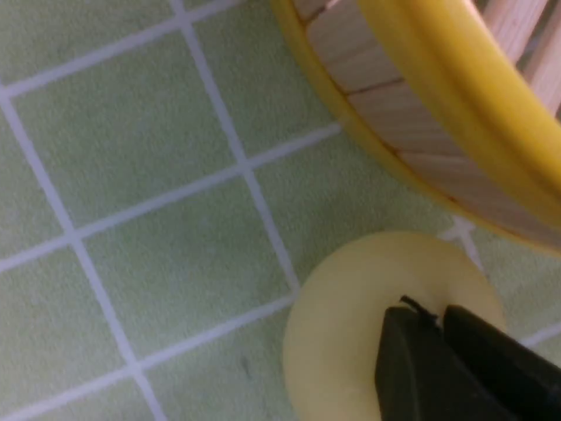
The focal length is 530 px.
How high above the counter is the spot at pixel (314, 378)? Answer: 0.024 m
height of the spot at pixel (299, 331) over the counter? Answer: 0.017 m
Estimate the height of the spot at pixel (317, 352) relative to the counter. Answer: 0.023 m
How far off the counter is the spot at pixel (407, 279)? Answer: 0.025 m
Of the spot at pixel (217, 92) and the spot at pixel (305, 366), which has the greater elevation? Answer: the spot at pixel (305, 366)
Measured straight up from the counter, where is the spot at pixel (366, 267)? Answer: 0.021 m
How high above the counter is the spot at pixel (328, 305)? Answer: 0.020 m
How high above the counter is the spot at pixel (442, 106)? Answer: 0.058 m
